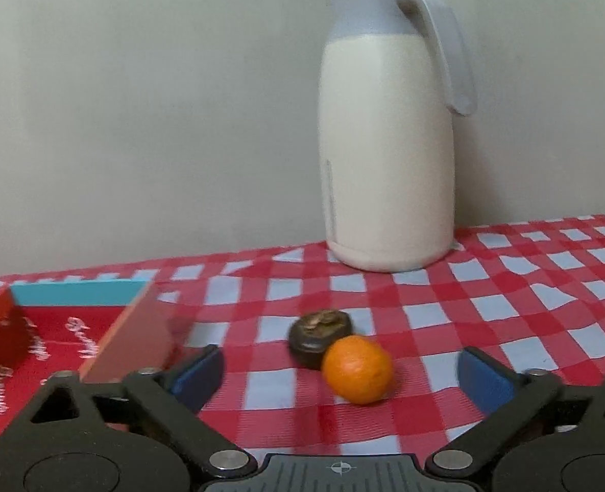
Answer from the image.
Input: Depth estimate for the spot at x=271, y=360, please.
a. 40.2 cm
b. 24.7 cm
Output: b
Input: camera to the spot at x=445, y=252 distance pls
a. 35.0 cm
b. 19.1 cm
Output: a
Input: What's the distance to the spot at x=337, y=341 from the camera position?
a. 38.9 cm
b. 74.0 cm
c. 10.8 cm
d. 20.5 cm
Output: d
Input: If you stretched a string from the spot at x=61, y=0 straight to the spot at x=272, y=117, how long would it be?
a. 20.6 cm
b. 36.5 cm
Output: b
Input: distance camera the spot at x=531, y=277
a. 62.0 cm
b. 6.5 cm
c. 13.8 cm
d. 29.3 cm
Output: d
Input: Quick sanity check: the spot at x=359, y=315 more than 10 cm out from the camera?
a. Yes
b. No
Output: a
